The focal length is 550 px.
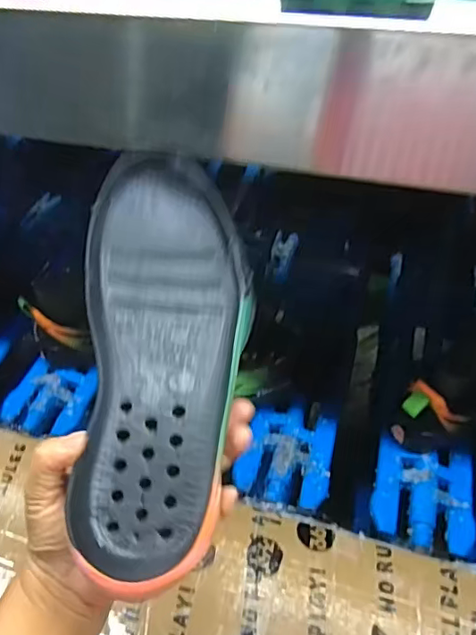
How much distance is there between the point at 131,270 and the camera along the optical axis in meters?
0.346

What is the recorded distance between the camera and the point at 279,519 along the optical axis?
50.1 centimetres

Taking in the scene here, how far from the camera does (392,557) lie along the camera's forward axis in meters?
0.484

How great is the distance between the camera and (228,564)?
0.463m

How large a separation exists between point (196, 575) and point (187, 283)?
0.870 feet

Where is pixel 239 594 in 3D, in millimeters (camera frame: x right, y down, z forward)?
(1, 232, 446)

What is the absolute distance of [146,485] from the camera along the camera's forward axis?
292mm

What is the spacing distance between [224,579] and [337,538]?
0.108 m

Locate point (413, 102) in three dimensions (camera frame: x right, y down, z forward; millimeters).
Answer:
(193, -239, 701)

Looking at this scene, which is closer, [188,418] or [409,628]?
[188,418]

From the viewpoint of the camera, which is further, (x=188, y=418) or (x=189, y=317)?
(x=189, y=317)

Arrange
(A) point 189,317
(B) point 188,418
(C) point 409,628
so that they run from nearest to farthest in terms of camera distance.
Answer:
1. (B) point 188,418
2. (A) point 189,317
3. (C) point 409,628

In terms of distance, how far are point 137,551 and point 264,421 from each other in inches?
14.48

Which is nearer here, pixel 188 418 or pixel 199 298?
pixel 188 418

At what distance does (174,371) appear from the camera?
320 millimetres

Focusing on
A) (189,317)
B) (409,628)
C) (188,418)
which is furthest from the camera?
(409,628)

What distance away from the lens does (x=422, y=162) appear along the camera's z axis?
2.426 feet

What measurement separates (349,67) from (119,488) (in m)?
0.585

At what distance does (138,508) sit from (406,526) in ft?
1.217

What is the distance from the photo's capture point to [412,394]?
553mm

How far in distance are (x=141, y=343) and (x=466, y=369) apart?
0.369 metres

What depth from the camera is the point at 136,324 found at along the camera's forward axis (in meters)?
0.334

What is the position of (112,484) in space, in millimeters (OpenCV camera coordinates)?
(-69, 92, 289)
